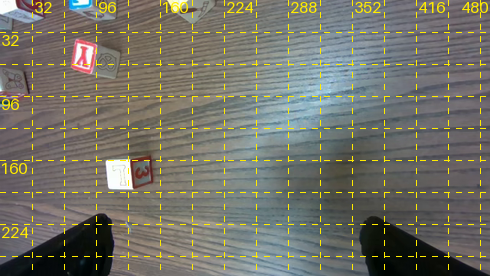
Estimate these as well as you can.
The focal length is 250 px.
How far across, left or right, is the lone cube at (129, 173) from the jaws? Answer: 10.9 cm to the left, approximately.
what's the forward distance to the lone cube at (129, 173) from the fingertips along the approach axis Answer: Something like 12.7 cm.
